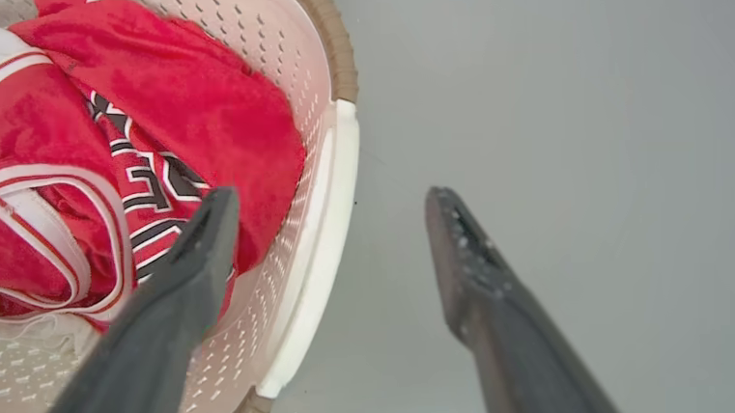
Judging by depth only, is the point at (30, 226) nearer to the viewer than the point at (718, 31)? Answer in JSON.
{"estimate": true}
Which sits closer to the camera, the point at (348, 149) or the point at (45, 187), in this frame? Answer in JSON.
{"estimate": "point at (348, 149)"}
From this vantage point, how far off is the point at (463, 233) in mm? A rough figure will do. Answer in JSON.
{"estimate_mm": 96}
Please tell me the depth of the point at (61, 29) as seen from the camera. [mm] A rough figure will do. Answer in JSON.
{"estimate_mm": 273}
